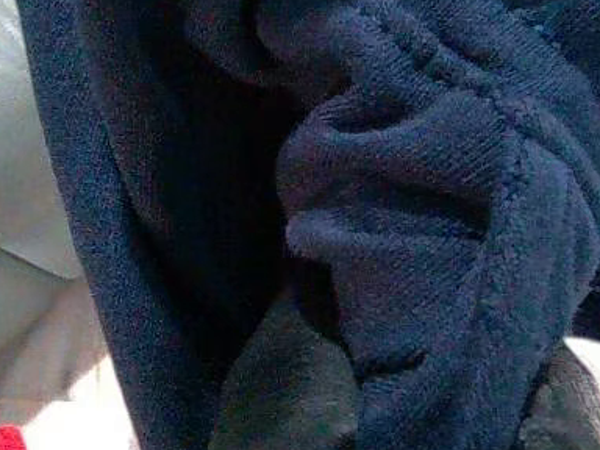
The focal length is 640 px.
Need depth of the point at (457,160) from the camera. (in mm)

59 mm

What's the length of the vector from the point at (414,27) to the point at (457,160)? (in mm)

16 mm

Say the depth of the point at (535,405). (in mm)

60 mm

The point at (414,27) or the point at (78,322): which one is farther away from the camera?

the point at (78,322)

